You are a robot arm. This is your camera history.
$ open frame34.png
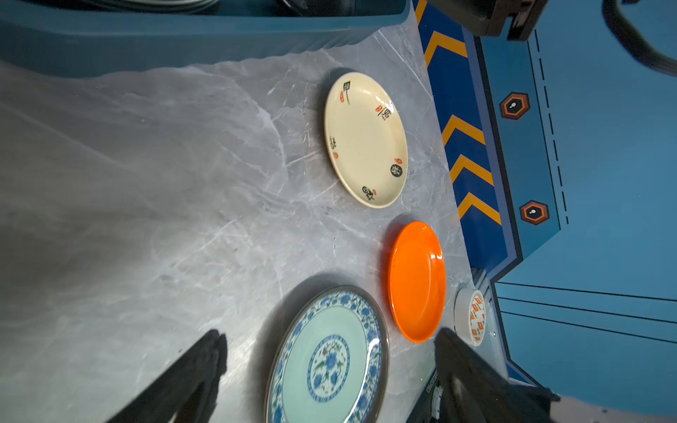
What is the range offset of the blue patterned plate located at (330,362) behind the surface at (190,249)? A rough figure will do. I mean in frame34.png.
approximately 7 centimetres
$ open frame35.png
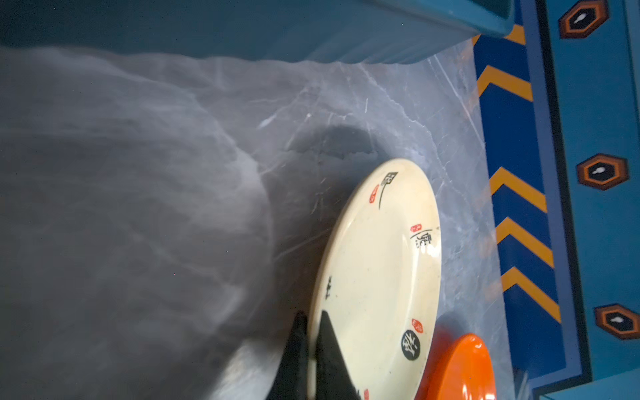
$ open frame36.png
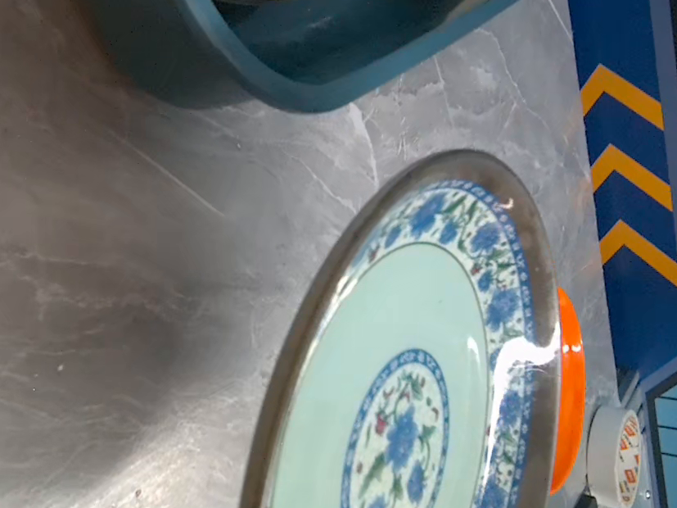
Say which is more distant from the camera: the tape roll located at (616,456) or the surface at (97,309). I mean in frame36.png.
the tape roll located at (616,456)
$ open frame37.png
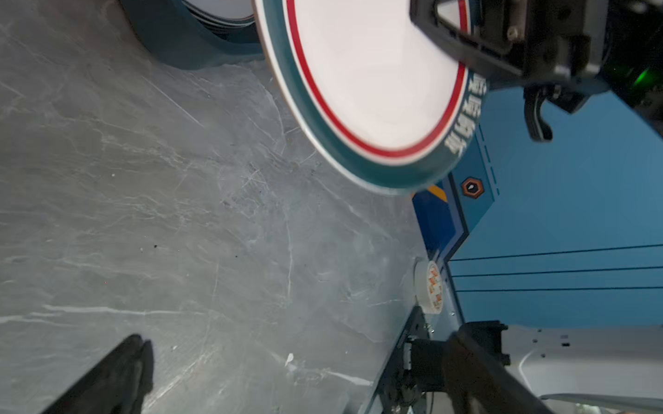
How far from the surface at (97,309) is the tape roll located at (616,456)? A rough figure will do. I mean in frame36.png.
approximately 55 centimetres
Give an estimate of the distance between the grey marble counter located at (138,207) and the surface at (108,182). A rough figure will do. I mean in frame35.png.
approximately 1 centimetre
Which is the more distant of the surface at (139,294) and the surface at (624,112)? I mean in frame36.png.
the surface at (624,112)
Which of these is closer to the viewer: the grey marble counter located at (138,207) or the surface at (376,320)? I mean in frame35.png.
the grey marble counter located at (138,207)
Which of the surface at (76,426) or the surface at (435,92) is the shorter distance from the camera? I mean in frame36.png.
the surface at (76,426)
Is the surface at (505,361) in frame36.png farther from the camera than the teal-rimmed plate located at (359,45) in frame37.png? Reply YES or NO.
YES
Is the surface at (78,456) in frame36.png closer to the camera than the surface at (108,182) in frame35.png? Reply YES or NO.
NO
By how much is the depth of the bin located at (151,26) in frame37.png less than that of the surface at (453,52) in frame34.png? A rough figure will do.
28 centimetres
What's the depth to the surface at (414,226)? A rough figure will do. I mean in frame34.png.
approximately 33 centimetres
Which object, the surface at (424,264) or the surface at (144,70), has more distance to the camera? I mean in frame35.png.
the surface at (424,264)
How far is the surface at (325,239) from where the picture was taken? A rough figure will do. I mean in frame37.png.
approximately 40 centimetres
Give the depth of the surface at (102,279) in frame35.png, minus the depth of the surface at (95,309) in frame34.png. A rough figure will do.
-6 centimetres
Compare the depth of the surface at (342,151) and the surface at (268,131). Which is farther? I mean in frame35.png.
the surface at (342,151)
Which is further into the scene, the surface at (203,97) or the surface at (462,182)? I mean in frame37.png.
the surface at (462,182)
